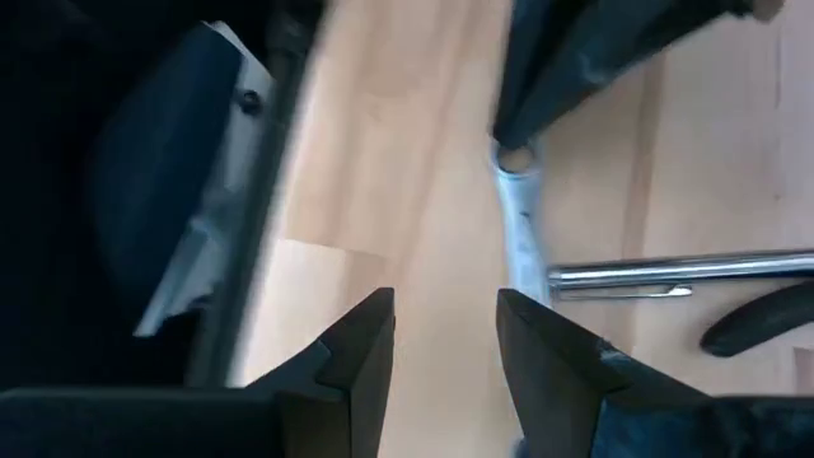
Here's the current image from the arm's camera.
How far is the black handle at (779, 312) laterally from where the fingertips are? Answer in mm.
98 millimetres to the right
Is the slim silver rod at (665, 271) found on the right side of the jaws from the camera's view? Yes or no?
yes
How far must you still advance to be level with the black handle at (779, 312)? Answer in mm.
9 millimetres
How far must you still advance to be level with the slim silver rod at (665, 271)? Answer in mm.
23 millimetres
